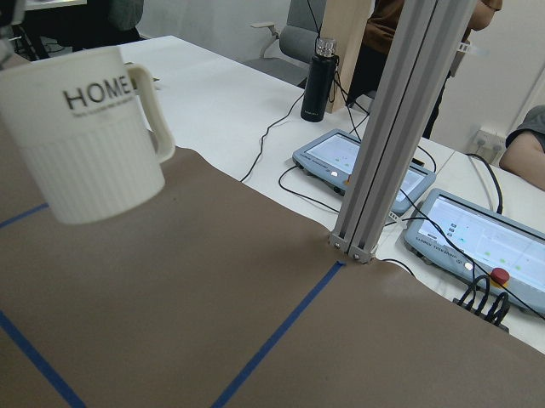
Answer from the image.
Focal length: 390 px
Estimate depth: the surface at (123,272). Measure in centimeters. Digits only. 51.7
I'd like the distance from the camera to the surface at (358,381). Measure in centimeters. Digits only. 44.1
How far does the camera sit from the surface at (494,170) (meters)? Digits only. 1.081
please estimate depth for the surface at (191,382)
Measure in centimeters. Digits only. 41.6
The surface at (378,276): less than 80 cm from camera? Yes
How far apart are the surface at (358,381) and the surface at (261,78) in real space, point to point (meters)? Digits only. 1.152
